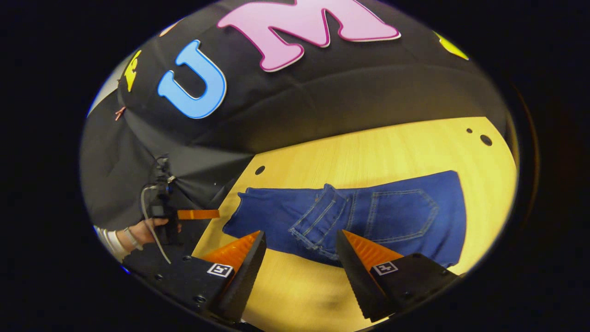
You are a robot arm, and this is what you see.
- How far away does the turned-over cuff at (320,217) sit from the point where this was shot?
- The turned-over cuff at (320,217) sits about 25.3 cm away.
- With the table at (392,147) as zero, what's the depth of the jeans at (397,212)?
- Around -13.8 cm, I think.
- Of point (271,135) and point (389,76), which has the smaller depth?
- Point (389,76) sits closer.
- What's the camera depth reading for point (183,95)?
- Looks like 34.3 cm.
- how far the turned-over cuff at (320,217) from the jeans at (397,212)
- That's roughly 14.6 cm.
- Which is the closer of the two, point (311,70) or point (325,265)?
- Point (325,265) is closer to the camera.
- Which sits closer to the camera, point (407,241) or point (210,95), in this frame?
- Closer: point (407,241)
